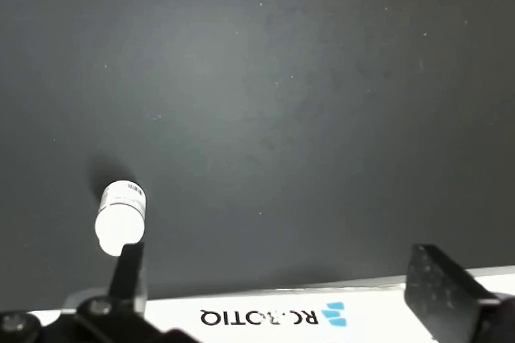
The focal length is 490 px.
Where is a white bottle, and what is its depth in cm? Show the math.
Pixel: (119, 224)
Endpoints: (97, 216), (144, 220)
Size in pixels = √((144 − 97)² + (220 − 216)²) = 47 px
Physical size ≈ 5.3 cm
Depth = focal length × physical size / size in pixels = 490 × 5.3 / 47 = 55.3 cm
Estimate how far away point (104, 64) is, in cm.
54.6
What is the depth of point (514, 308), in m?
0.12
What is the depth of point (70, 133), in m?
0.58
